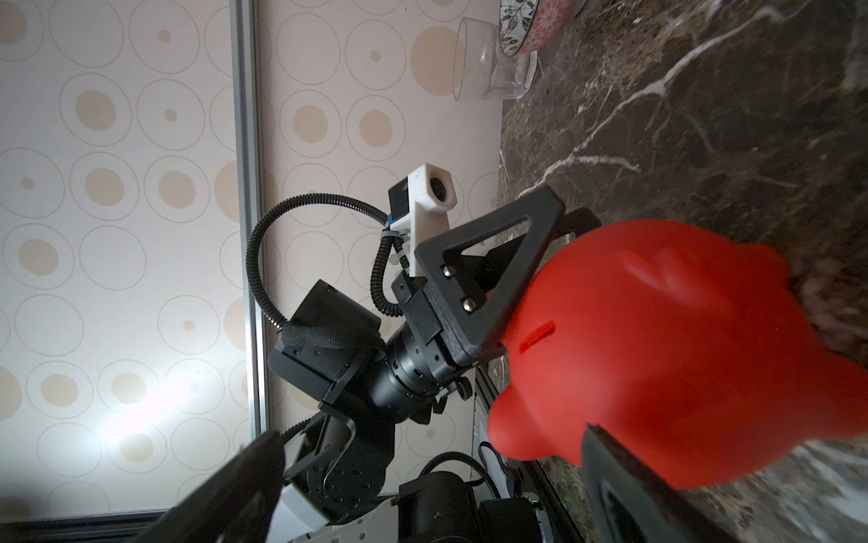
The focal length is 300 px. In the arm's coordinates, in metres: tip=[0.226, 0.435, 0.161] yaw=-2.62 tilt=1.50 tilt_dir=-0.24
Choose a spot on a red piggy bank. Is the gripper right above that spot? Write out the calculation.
Red piggy bank: at (661, 342)
Spot straight below the gripper: (852, 438)
Error right in the image ~ 0.016 m, after correcting for the viewing angle (in raw pixels, the point is left of the landing spot)
Error up in the image ~ 0.029 m
Image right, in the arm's axes = (cos(yaw), sin(yaw)) = (cos(-2.62), sin(-2.62)) = (-0.867, -0.498)
Image up, in the arm's axes = (-sin(yaw), cos(yaw)) = (0.498, -0.867)
Move = error right * image right + error up * image up = 0.016 * (-0.867, -0.498) + 0.029 * (0.498, -0.867) = (0.001, -0.033) m
Goal = tip + move = (0.226, 0.435) + (0.001, -0.033) = (0.227, 0.402) m
Length of the move = sqrt(0.001**2 + (-0.033)**2) = 0.033 m
Lined up (within 0.02 m)? 0.033 >= 0.02, so no
